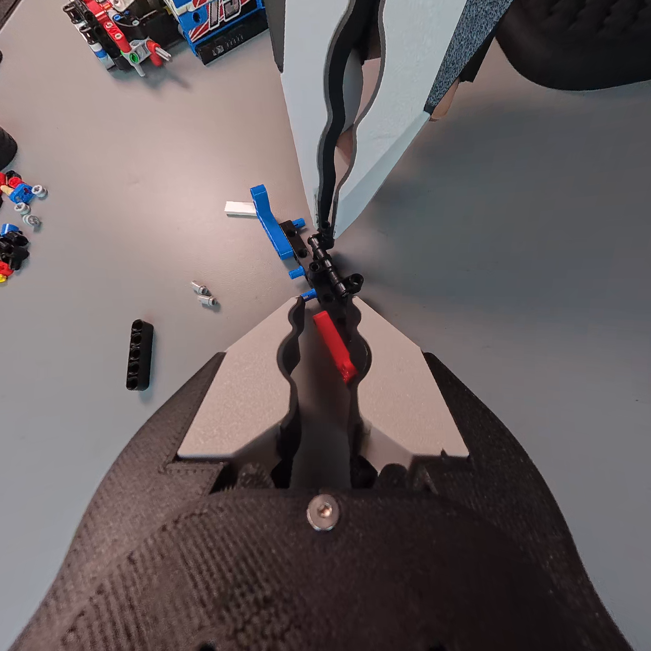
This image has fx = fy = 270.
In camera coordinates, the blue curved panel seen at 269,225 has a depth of 165 millimeters.
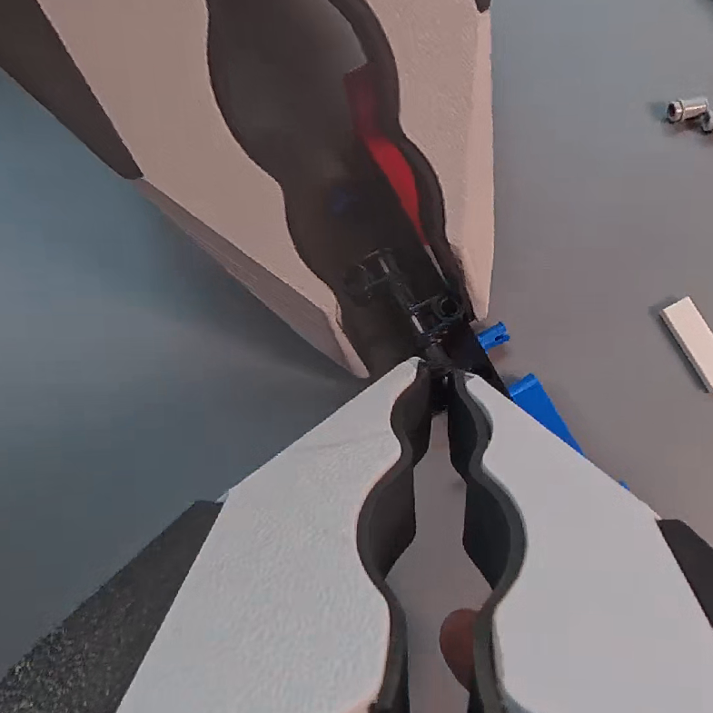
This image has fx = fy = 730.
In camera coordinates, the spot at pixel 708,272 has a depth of 183 millimeters.
